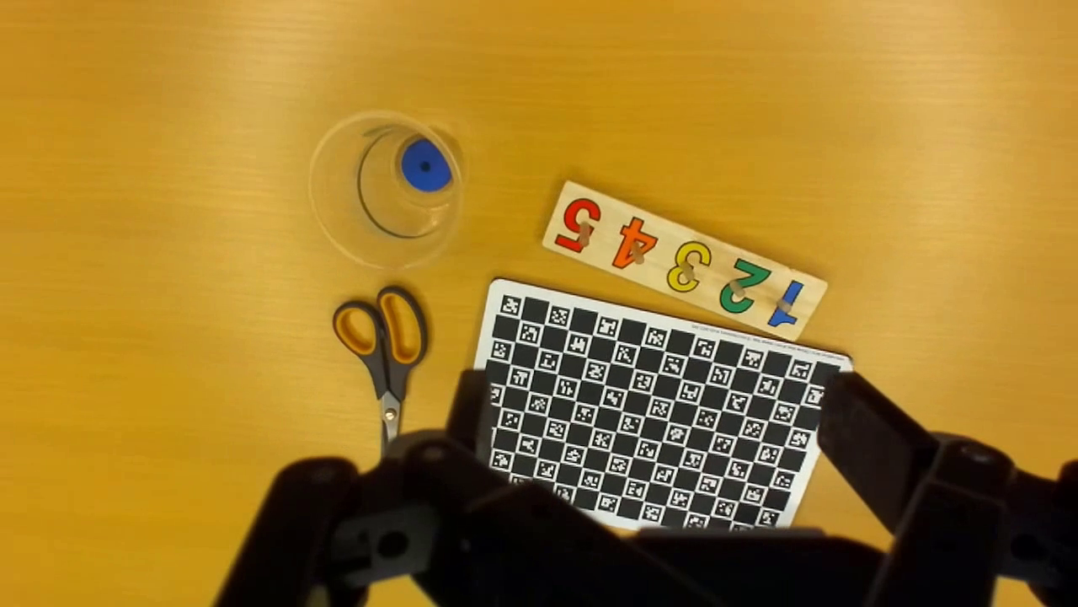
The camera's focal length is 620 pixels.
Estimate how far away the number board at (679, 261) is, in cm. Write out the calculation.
Actual size ≈ 21.5 cm
Edges: (553, 212), (812, 313)
Size in the image = √((812 − 553)² + (313 − 212)²) = 278 px
Depth = focal length × actual size ÷ size in the image = 620 × 21.5 ÷ 278 = 47.9 cm
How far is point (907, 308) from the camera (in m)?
0.48
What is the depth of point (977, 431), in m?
0.52
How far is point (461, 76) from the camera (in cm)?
44.9
